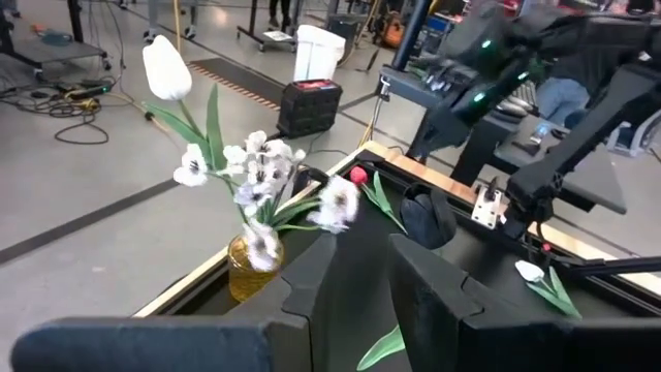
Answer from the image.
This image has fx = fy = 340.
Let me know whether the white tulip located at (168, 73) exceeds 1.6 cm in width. Yes.
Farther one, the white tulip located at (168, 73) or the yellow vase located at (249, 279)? My answer is the yellow vase.
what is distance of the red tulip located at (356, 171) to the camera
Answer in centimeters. 75.4 cm, roughly.
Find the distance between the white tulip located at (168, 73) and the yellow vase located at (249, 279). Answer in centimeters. Looks like 26.0 cm.
